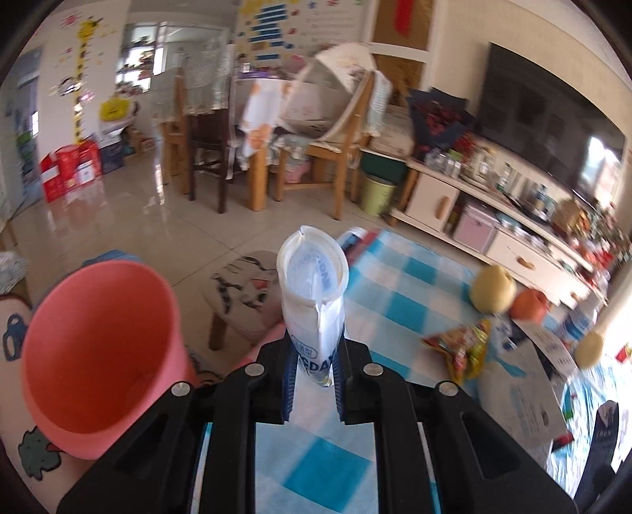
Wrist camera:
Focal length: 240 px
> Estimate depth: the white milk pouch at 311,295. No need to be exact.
9 centimetres
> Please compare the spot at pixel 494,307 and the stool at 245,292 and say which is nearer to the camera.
the spot at pixel 494,307
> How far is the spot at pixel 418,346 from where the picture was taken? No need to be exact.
26 centimetres
